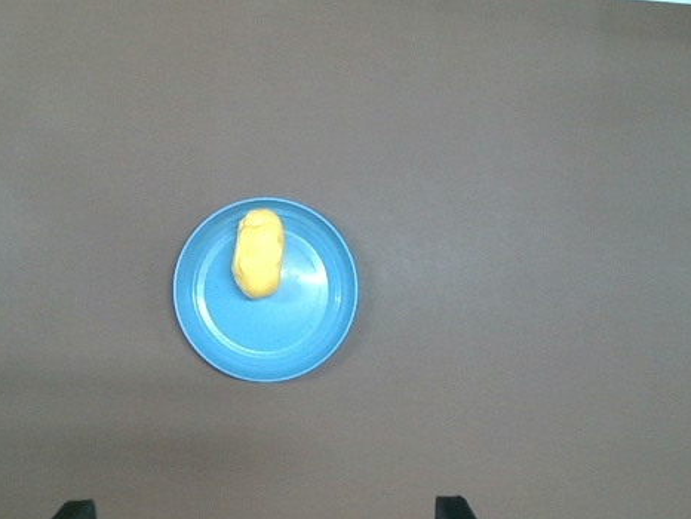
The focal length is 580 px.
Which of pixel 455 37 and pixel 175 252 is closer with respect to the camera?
pixel 175 252

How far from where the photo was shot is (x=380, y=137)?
66.0 cm

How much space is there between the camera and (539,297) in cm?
66.2

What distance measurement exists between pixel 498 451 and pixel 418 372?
12.7 cm

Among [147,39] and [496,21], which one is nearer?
[147,39]

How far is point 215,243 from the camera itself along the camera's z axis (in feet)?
2.040

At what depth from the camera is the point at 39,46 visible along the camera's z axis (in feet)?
2.072

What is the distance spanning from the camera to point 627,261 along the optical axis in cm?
67.6

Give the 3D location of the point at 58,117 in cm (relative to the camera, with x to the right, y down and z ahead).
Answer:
(-32.0, -15.8, 62.7)

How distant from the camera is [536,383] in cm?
65.4

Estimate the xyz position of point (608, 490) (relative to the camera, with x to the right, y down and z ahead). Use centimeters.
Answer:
(29.8, 26.2, 65.2)

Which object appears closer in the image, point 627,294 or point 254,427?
point 254,427

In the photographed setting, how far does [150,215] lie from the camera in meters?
0.628

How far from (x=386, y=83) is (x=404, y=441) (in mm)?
402

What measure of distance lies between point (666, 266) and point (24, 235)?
2.380ft

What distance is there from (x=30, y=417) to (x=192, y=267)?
24.5cm

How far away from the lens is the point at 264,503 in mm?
613

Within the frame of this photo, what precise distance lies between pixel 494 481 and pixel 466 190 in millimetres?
328

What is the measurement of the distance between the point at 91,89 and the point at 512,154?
47.9cm

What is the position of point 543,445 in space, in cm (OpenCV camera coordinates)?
(22.3, 21.0, 64.9)

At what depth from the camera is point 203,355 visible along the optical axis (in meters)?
0.602
